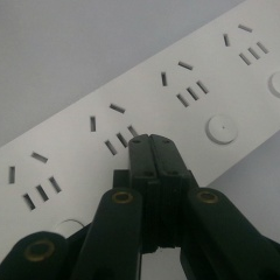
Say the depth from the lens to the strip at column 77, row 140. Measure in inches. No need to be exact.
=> Maybe 5 inches.
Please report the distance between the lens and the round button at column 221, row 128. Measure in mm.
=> Roughly 119 millimetres from the viewpoint.
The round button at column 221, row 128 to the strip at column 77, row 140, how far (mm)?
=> I get 67 millimetres.
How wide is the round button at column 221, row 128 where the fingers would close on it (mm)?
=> Best guess: 14 millimetres.
